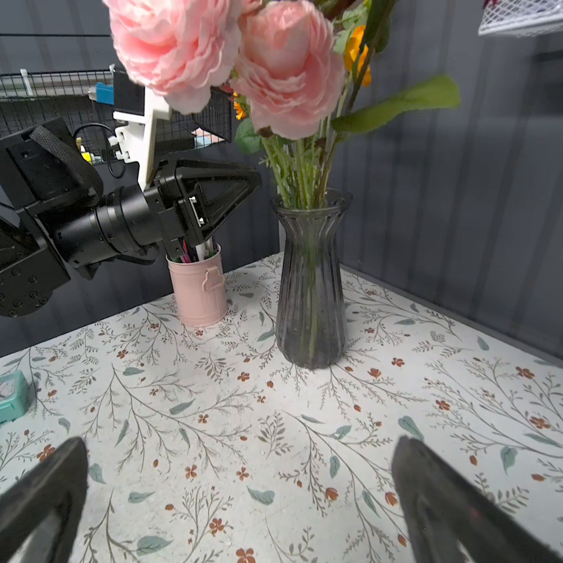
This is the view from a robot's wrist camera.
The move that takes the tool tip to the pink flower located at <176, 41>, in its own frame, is 1.5 inches to the left, 4.6 inches up and 5.5 inches forward.
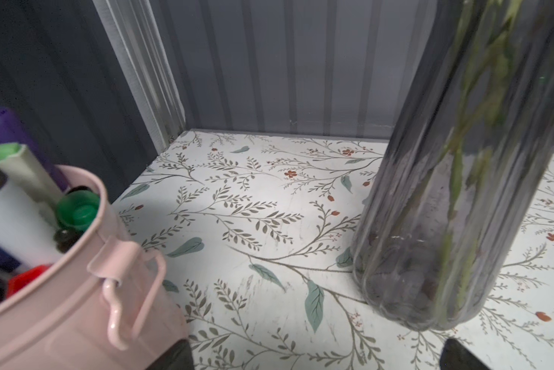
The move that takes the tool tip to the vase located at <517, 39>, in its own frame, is 2.6 inches to the right, 3.8 inches up and 1.4 inches forward.
